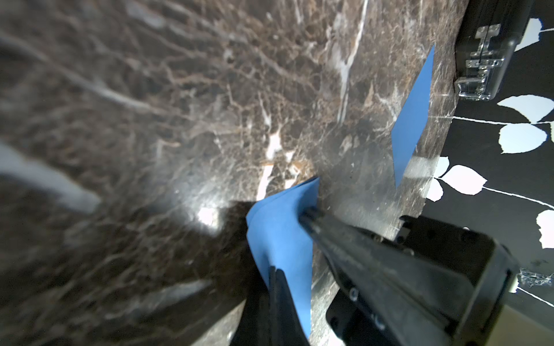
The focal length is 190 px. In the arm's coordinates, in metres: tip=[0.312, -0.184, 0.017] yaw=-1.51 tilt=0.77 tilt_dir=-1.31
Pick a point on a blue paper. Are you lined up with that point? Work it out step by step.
Blue paper: pixel (280, 242)
Going straight down, the gripper lands at: (264, 270)
Gap right in the image ~ 0.008 m
Gap up in the image ~ 0.015 m
Image right, in the arm's axes = (cos(yaw), sin(yaw)) = (cos(-1.51), sin(-1.51)) = (0.061, -0.998)
Image up, in the arm's axes = (-sin(yaw), cos(yaw)) = (0.998, 0.061)
Move = gap right * image right + gap up * image up = 0.008 * (0.061, -0.998) + 0.015 * (0.998, 0.061) = (0.015, -0.007) m
New position = tip + move = (0.312, -0.184) + (0.015, -0.007) = (0.327, -0.191) m
Length of the move = sqrt(0.015**2 + (-0.007)**2) = 0.017 m
Lined up (within 0.02 m)? 0.017 < 0.02, so yes
